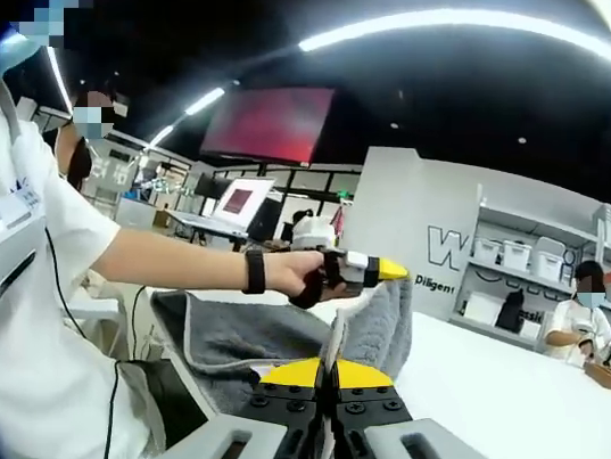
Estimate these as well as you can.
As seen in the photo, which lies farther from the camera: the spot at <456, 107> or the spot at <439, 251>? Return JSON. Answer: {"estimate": "spot at <439, 251>"}
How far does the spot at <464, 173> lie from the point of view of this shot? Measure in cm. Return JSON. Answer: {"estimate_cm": 255}
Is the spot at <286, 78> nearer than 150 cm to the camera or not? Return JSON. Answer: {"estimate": false}
